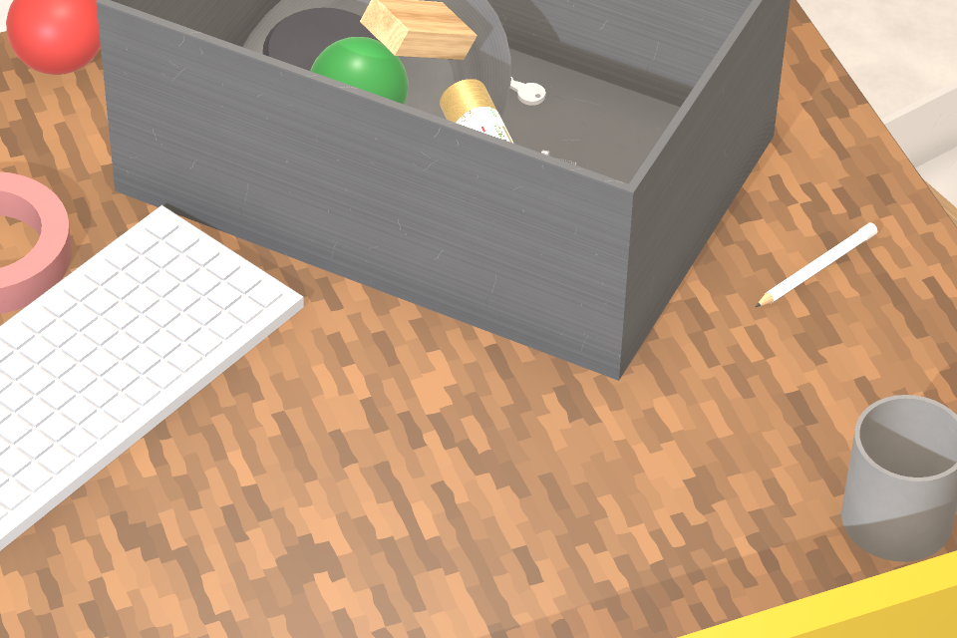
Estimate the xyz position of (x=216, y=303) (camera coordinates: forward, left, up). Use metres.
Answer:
(1.963, 0.171, 0.010)

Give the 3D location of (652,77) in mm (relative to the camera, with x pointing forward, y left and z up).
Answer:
(2112, -122, 170)

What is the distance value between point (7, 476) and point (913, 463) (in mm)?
564

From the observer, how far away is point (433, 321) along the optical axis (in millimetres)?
1977

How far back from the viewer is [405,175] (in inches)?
75.04

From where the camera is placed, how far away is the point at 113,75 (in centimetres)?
197.3

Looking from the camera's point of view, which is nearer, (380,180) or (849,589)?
(849,589)

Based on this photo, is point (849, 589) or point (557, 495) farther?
point (557, 495)

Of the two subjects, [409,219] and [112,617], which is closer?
[112,617]

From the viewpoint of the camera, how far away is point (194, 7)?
6.753 ft

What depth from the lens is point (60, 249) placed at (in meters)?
1.98

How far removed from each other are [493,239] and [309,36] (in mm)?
235

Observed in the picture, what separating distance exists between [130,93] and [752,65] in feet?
1.35

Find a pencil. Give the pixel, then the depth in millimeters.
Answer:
[818, 264], 2007 millimeters

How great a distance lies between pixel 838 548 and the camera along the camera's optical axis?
1851mm

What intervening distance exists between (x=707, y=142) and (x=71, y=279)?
427 mm

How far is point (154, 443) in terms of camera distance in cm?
190.0

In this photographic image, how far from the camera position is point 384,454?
1897 millimetres

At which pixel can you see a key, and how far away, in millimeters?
(528,92), 2122 millimeters
